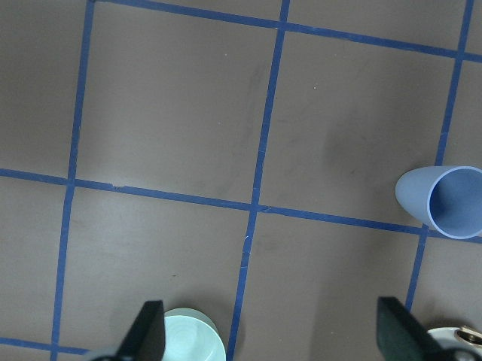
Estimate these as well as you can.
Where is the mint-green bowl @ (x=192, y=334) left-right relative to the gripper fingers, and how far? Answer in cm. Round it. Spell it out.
left by eight centimetres
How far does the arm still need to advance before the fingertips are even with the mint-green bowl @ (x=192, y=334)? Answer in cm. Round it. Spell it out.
thirty-one centimetres
